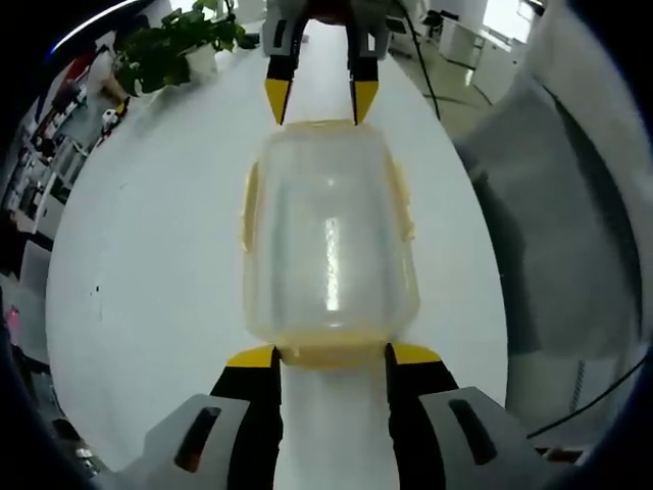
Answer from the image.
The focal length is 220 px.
### Estimate the camera's range to the spot at [307, 412]. In inches, please. Round it. Format: JSON
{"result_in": 6}

### Please report the distance between the lens and the spot at [417, 232]. In inches, please. Round it. Format: JSON
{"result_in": 9}

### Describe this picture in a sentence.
A clear plastic container with yellowish edges sits on a white table in a room, with black gripper fingers with yellow tips at the top and bottom of the view and a green plant in the background.

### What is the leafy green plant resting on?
The white table

### Check which of the spot at [320, 388] and the spot at [314, 225] is farther from the camera. Format: JSON
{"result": "spot at [314, 225]"}

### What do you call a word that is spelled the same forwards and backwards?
A palindrome

### Nearer to camera: the spot at [260, 136], or the point located at [153, 265]? Format: JSON
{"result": "point located at [153, 265]"}

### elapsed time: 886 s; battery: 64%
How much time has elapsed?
The elapsed time is 886 seconds.

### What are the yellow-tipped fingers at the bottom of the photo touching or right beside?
The near end of the plastic container

